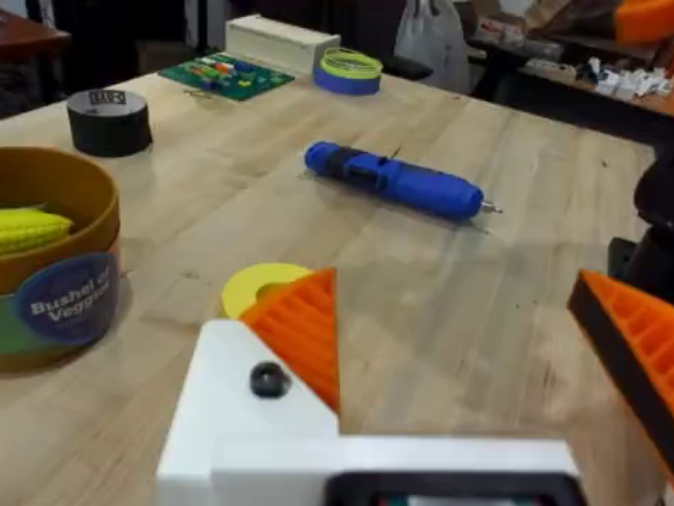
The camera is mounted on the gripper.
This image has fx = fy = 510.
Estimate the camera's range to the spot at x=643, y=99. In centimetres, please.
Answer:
Close to 155.9 centimetres.
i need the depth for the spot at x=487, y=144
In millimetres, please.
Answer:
It's 766 millimetres away.
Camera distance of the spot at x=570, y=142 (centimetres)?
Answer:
The depth is 82.1 centimetres.
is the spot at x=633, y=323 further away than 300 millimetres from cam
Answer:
no
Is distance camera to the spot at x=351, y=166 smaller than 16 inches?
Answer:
no
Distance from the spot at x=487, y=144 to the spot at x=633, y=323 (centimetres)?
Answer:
Somewhere around 62.5 centimetres.
